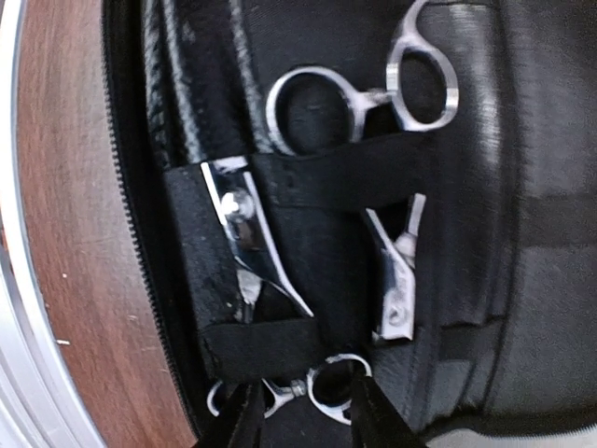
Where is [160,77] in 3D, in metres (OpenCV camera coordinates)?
(-0.037, -0.037, 0.070)

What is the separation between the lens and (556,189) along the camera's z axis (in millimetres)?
83

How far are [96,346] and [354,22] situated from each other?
0.144 metres

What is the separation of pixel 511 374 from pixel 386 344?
73 mm

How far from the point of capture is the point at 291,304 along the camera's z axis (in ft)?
0.295

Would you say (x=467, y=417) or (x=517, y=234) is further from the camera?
(x=467, y=417)

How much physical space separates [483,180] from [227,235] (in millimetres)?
80

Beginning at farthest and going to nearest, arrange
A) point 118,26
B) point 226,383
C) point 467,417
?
point 467,417, point 226,383, point 118,26

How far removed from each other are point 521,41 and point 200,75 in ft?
0.327

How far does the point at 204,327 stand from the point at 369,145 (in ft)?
0.225

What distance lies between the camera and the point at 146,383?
106 mm

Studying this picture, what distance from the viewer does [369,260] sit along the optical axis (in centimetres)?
9.2

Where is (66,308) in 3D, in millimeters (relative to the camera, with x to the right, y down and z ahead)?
(-90, 33, 95)

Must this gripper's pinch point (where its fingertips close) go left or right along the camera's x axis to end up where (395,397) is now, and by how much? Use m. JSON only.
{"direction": "right", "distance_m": 0.034}

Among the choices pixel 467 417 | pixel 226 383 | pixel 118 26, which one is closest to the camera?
pixel 118 26

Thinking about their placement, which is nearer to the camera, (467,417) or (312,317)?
(312,317)

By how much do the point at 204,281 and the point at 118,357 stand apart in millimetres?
60

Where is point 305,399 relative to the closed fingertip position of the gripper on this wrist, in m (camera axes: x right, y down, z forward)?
(-0.001, 0.007, 0.006)

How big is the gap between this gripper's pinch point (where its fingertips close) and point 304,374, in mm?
6

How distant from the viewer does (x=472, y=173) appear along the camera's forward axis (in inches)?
3.50

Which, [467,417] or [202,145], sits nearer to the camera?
[202,145]

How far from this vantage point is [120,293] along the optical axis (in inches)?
3.75

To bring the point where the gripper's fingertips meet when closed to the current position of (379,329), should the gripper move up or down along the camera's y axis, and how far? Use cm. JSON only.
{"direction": "up", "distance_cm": 2.0}

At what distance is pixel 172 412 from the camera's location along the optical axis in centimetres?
11.2

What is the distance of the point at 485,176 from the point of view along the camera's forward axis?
89 millimetres

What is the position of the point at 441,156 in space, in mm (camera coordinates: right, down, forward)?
(41, -20, 87)

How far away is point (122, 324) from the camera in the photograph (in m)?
0.099
